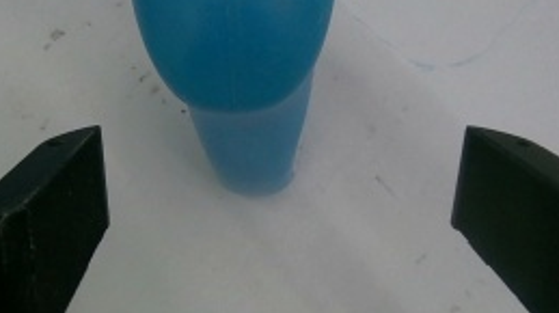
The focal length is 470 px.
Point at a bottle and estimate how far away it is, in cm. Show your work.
Location: (240, 31)
Edges: (141, 31), (326, 31)
Apparent size = 326 - 141 = 185 px
Physical size ~ 4.5 cm
Depth = focal length * physical size / apparent size = 470 * 4.5 / 185 = 11.4 cm
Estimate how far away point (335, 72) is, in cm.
26.4
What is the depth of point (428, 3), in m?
0.272
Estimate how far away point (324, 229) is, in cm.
23.9
